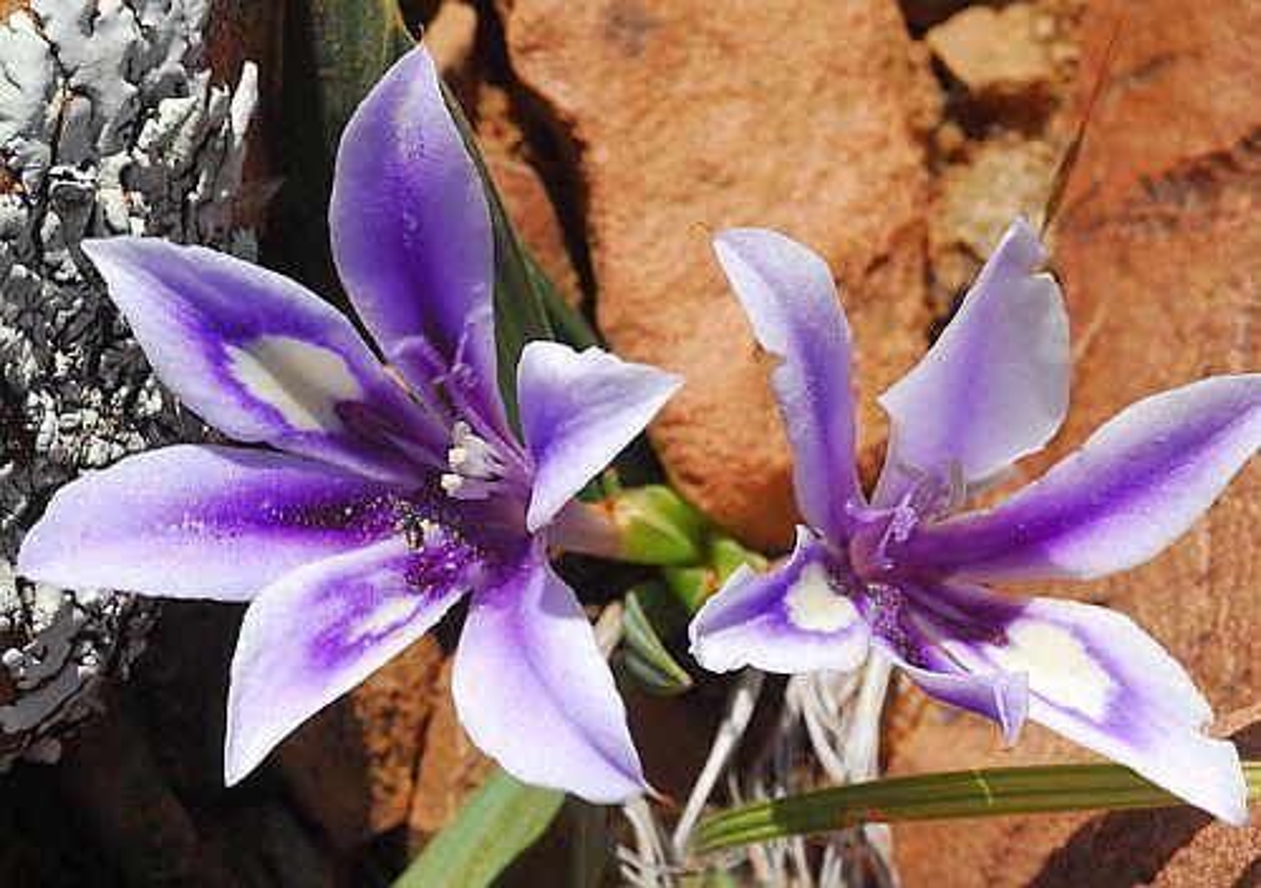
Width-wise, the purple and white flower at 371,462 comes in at 4cm.
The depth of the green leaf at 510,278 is 20cm.
